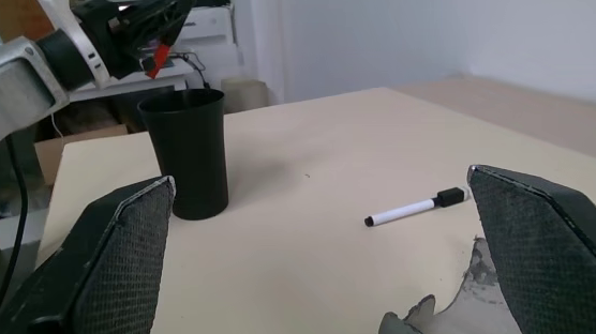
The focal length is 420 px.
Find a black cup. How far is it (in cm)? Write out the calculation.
Position in the image: (192, 167)
Edge pixels: (157, 156), (224, 153)
Apparent span = √((224 − 157)² + (156 − 153)²) = 67 px
True span ≈ 6.0 cm
Depth = focal length × true span / apparent span = 420 × 6.0 / 67 = 37.6 cm
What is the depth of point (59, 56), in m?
0.326
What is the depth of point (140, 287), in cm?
7.7
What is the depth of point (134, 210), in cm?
7.7
